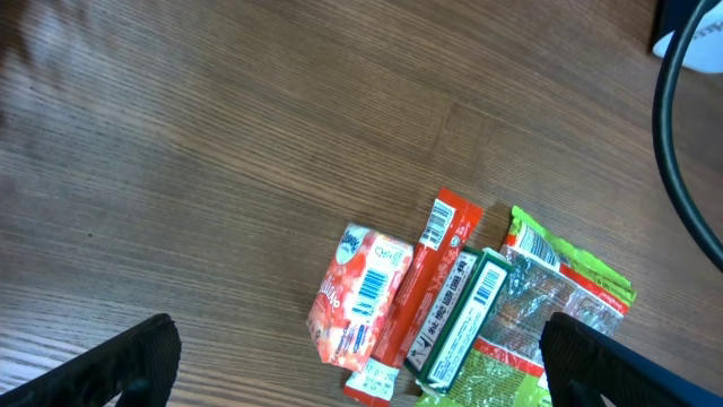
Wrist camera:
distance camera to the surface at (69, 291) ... 20.0 cm.
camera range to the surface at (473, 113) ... 26.2 cm.
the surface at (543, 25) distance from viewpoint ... 27.4 cm.
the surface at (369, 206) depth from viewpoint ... 24.4 cm.
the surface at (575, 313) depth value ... 27.2 cm.
